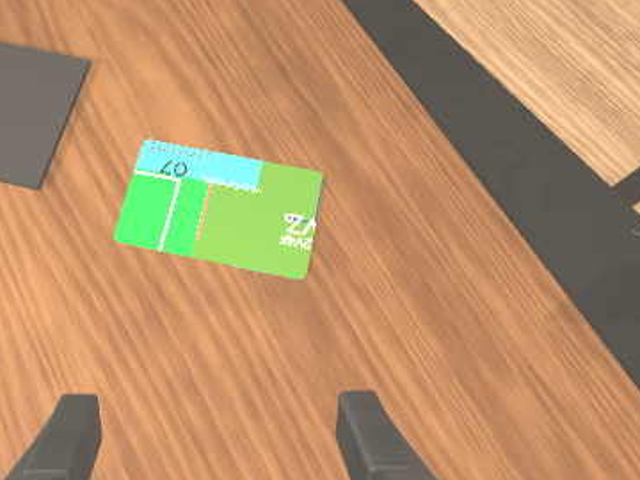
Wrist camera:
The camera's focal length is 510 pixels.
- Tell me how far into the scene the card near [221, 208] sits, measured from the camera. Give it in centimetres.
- around 23 cm
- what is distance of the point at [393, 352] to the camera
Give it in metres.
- around 0.21 m
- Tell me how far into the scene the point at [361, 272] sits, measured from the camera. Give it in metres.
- around 0.23 m
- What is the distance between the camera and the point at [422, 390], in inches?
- around 8 in
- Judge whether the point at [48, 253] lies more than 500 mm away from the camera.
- no
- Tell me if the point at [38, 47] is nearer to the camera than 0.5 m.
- yes
